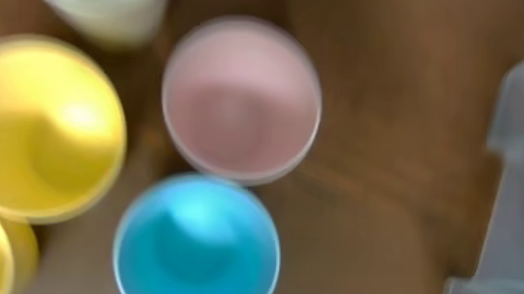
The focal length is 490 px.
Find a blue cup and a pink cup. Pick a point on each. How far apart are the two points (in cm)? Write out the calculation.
Blue cup: at (197, 238), depth ≈ 30.5 cm
Pink cup: at (241, 79), depth ≈ 29.3 cm
Difference across the image ≈ 10.1 cm
Depth difference = 30.5 - 29.3 = 1.2 cm
Straight-line distance = √(difference across the image² + depth difference²) = √(10.1² + 1.2²) = 10.2 cm
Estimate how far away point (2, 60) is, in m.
0.213
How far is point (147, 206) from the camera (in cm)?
22.9
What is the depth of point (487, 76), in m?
0.362
